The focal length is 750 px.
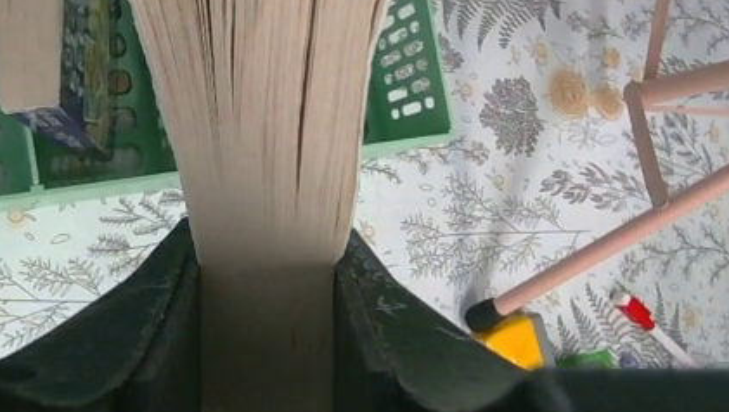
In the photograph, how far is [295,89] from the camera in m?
0.107

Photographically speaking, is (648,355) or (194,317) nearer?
(194,317)

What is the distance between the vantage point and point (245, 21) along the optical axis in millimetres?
103

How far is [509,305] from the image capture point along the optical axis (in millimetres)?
536

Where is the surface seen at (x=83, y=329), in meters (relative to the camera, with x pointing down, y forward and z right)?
(0.015, 0.087, -0.033)

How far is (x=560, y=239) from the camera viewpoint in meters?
0.602

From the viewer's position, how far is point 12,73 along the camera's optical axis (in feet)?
0.797

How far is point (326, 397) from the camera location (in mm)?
127

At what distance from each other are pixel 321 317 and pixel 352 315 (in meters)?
0.027

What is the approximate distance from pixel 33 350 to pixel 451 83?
0.505 metres

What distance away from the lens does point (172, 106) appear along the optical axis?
108 millimetres

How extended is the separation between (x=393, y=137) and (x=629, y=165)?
238mm

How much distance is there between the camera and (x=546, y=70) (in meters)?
0.606

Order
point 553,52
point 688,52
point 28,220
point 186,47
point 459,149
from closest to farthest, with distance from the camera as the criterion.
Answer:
1. point 186,47
2. point 28,220
3. point 459,149
4. point 553,52
5. point 688,52

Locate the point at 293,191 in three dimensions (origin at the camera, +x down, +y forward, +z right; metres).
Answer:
(-0.002, 0.114, -0.011)

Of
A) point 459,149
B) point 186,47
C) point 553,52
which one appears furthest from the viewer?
point 553,52

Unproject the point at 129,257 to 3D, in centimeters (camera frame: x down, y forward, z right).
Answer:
(3.1, 45.0, -14.5)

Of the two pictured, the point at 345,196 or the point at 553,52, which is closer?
the point at 345,196

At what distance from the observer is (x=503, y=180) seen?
0.581 metres

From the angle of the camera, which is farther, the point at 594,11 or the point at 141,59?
the point at 594,11

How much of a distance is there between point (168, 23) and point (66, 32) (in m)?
0.181

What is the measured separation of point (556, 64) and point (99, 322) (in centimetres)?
57.0

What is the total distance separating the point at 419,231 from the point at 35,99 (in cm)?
34.0
